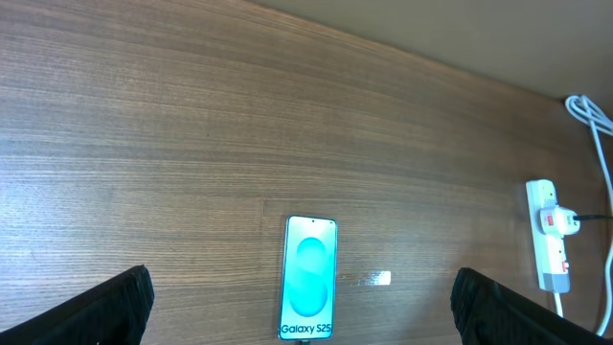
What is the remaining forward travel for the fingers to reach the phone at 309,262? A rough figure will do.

23 centimetres

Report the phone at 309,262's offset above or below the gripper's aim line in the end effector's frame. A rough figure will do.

down by 20 centimetres

